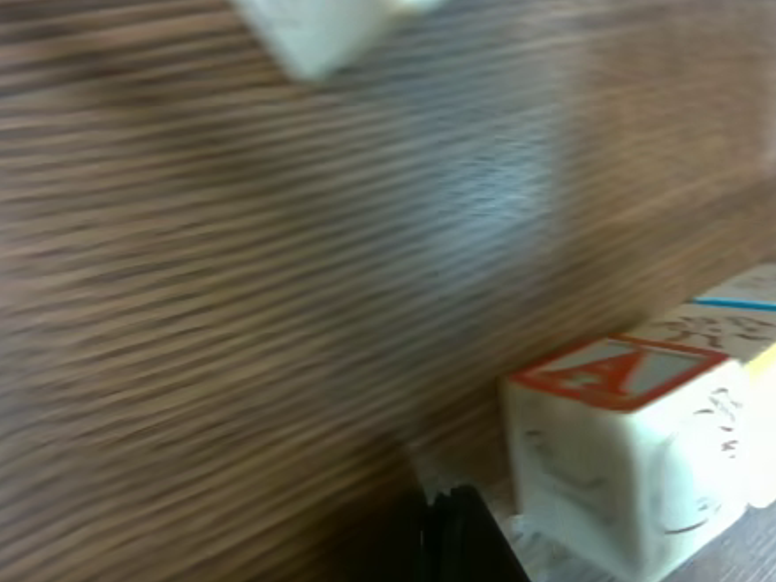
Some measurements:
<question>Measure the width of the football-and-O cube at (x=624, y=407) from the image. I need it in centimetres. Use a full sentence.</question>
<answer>To grasp the football-and-O cube at (x=624, y=407), the gripper must open about 3.9 centimetres.</answer>
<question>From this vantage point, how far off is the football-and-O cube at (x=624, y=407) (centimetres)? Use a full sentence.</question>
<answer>The football-and-O cube at (x=624, y=407) has a depth from the camera of 8.8 centimetres.</answer>
